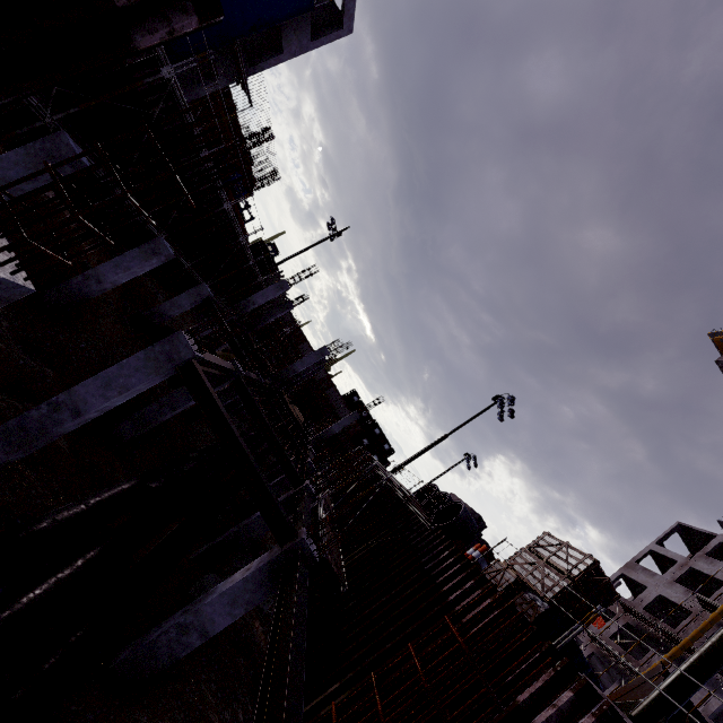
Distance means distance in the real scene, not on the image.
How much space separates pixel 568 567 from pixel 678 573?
3523 cm

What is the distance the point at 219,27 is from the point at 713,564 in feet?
171

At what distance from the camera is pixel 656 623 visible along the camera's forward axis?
28.4 metres

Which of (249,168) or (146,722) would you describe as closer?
(146,722)

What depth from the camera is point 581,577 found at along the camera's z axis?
9.64 metres

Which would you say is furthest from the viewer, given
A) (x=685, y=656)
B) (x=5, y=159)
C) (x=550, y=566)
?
(x=685, y=656)

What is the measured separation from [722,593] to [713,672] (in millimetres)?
35203

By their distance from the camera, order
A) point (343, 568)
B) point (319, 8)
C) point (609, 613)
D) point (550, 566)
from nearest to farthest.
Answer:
1. point (550, 566)
2. point (343, 568)
3. point (319, 8)
4. point (609, 613)

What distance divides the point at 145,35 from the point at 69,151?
471 cm

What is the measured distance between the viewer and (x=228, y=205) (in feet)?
63.7

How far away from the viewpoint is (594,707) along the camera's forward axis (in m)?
6.07

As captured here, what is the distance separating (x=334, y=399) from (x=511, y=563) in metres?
44.1

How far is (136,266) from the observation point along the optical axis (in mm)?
12422

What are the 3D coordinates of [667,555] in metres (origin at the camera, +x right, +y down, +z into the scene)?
(29.74, 18.86, 35.19)

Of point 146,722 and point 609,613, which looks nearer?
point 146,722

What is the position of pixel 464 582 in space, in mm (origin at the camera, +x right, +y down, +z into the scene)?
(3031, 6477, 10602)

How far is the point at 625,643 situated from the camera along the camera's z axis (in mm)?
35625

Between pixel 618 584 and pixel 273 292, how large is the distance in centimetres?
7787

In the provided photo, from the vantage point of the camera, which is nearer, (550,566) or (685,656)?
(550,566)

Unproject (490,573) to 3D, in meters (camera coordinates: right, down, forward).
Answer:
(4.10, 6.71, 11.45)

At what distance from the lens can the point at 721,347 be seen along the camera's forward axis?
156 ft

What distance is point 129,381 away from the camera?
7336mm

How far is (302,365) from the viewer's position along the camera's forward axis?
22.7 m
